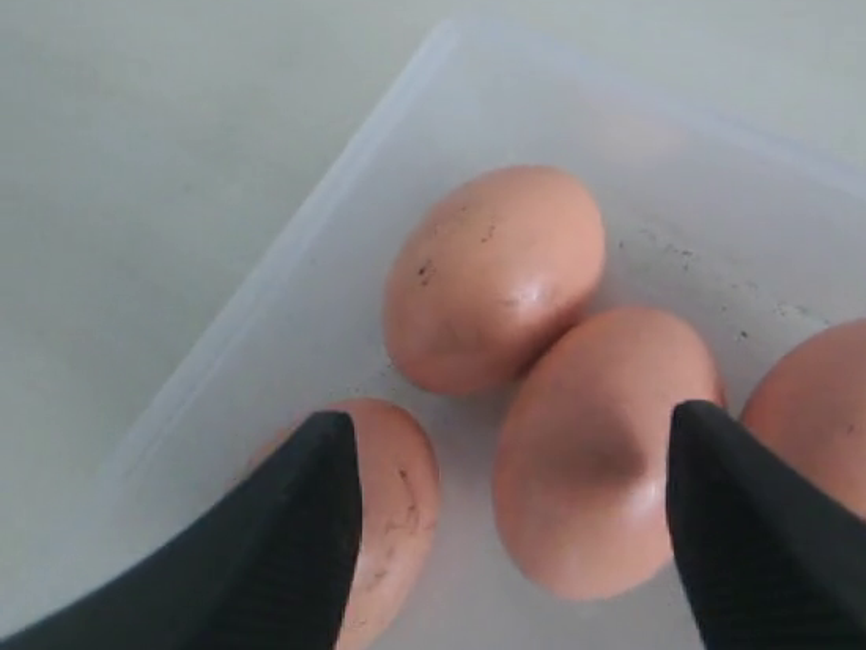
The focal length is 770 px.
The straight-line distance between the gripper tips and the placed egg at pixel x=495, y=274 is 44 mm.
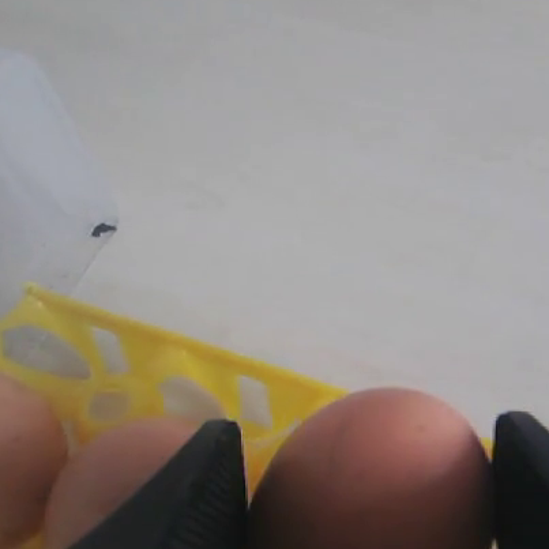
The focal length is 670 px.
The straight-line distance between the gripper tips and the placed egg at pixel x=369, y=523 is 24 mm.
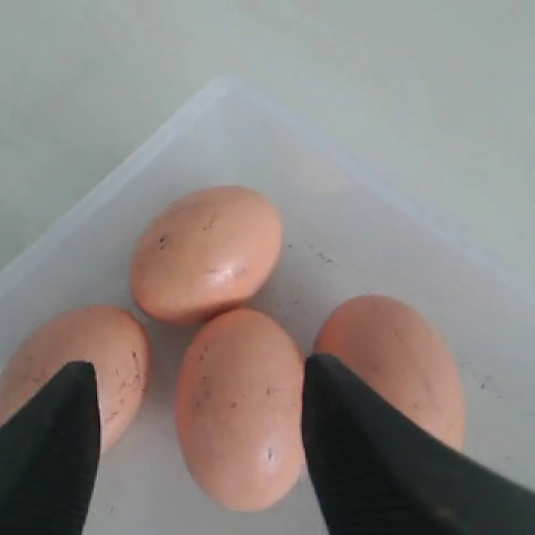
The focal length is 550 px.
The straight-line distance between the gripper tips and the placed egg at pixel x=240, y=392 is 35 mm.
